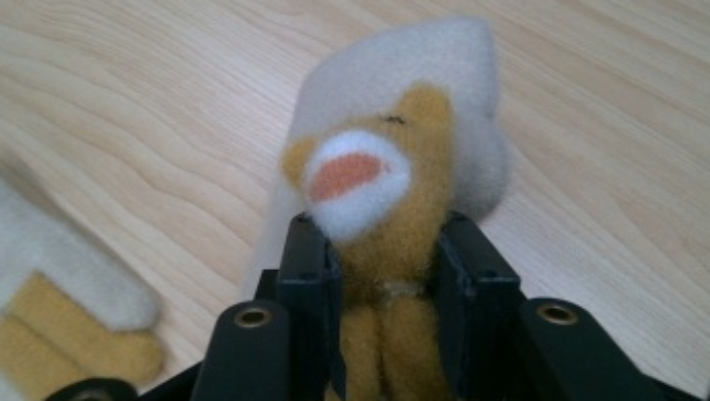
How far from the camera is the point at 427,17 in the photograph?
256 millimetres

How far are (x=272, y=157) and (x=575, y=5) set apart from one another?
19.3cm

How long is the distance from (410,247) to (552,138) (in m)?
0.17

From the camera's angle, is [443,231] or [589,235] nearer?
[443,231]

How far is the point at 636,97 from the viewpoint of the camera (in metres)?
0.23

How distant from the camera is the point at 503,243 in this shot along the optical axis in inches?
7.89

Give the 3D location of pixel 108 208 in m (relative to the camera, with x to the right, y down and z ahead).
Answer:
(-0.115, 0.004, 0.203)

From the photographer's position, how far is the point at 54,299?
16.9cm

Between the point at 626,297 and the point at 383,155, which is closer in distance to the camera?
the point at 383,155

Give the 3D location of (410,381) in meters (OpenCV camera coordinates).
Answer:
(0.010, 0.034, 0.083)

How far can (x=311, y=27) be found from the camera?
0.826 ft

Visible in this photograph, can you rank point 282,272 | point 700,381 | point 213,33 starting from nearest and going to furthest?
point 282,272 < point 700,381 < point 213,33

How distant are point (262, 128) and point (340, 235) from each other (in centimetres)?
15.0

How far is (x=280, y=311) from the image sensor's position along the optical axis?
2.72 inches

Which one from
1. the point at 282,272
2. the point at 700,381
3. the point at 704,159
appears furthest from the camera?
the point at 704,159

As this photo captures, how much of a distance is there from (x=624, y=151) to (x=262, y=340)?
21.8cm

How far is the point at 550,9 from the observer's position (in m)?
0.26

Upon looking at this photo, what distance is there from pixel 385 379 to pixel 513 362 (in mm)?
25

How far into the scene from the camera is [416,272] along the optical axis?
3.39 inches

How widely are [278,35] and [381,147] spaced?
0.19m

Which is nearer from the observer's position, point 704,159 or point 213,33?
point 704,159

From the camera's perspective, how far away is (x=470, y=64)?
0.11 m

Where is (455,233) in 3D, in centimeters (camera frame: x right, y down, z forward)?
(1.9, 0.6, 8.7)
